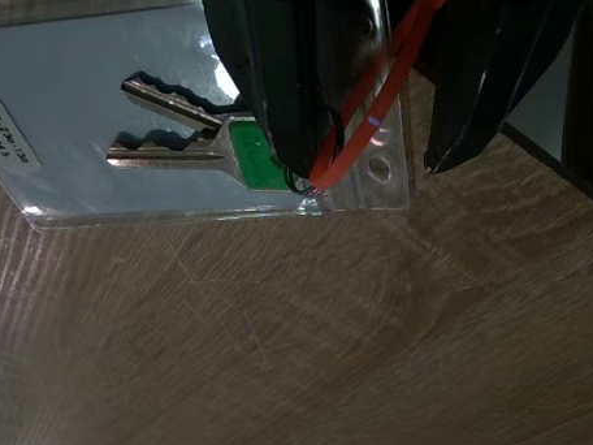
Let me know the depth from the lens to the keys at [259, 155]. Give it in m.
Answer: 0.130 meters
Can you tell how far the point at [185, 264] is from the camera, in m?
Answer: 0.167 meters
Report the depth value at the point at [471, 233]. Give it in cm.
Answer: 13.8 centimeters
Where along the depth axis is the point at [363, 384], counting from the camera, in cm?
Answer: 20.0 centimeters
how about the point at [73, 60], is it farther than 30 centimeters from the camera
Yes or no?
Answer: no
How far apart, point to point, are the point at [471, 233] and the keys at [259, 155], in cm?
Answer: 6.0 centimeters
